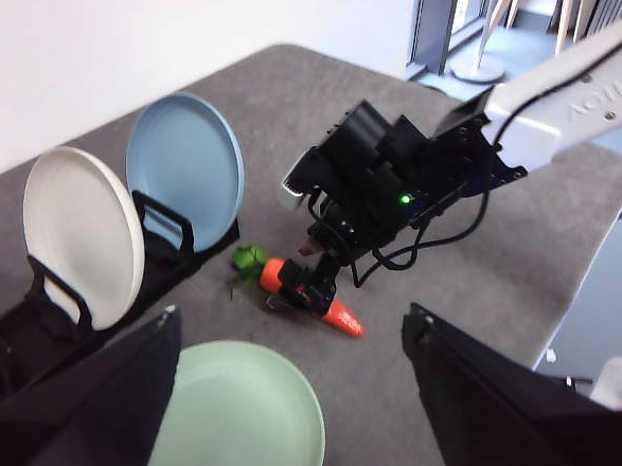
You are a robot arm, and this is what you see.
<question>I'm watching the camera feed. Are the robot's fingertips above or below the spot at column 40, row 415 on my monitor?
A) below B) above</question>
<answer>B)</answer>
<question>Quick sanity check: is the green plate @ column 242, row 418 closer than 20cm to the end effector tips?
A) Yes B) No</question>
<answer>B)</answer>
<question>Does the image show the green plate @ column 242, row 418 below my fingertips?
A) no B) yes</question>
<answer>B)</answer>
